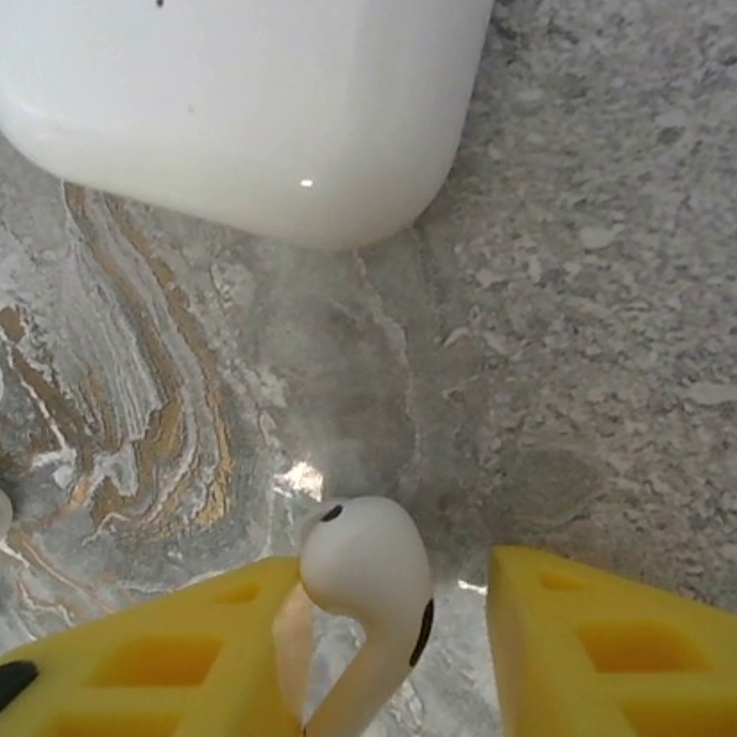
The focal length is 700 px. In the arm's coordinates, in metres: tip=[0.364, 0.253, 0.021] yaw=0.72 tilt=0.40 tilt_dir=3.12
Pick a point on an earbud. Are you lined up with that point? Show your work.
Earbud: pixel (364, 562)
Spot straight below the gripper: (398, 583)
Error right in the image ≈ 0.000 m
Error up in the image ≈ 0.009 m
Image right, in the arm's axes = (cos(yaw), sin(yaw)) = (cos(0.72), sin(0.72)) = (0.752, 0.659)
Image up, in the arm's axes = (-sin(yaw), cos(yaw)) = (-0.659, 0.752)
Move = error right × image right + error up × image up = 0.000 × (0.752, 0.659) + 0.009 × (-0.659, 0.752) = (-0.006, 0.007) m
Goal = tip + move = (0.364, 0.253) + (-0.006, 0.007) = (0.358, 0.260) m
Length of the move = √((-0.006)² + 0.007²) = 0.009 m
Lined up (within 0.02 m)? 0.009 < 0.02, so yes
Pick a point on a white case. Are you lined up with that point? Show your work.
White case: pixel (228, 52)
Spot straight below the gripper: (398, 583)
Error right in the image ≈ -0.011 m
Error up in the image ≈ 0.065 m
Image right, in the arm's axes = (cos(yaw), sin(yaw)) = (cos(0.72), sin(0.72)) = (0.752, 0.659)
Image up, in the arm's axes = (-sin(yaw), cos(yaw)) = (-0.659, 0.752)
Move = error right × image right + error up × image up = -0.011 × (0.752, 0.659) + 0.065 × (-0.659, 0.752) = (-0.051, 0.042) m
Goal = tip + move = (0.364, 0.253) + (-0.051, 0.042) = (0.313, 0.295) m
Length of the move = √((-0.051)² + 0.042²) = 0.066 m
Lined up (within 0.02 m)? 0.066 ≥ 0.02, so no
